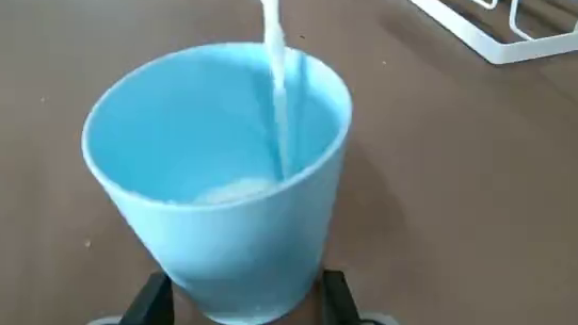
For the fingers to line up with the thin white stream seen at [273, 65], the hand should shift 0.9 cm right.
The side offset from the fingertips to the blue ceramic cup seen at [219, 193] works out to 1.4 cm left.
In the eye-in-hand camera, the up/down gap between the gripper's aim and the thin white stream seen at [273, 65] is 8.1 cm up.
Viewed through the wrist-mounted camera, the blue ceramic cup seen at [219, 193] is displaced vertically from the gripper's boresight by 3.0 cm up.
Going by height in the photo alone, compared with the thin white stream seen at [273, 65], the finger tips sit lower.
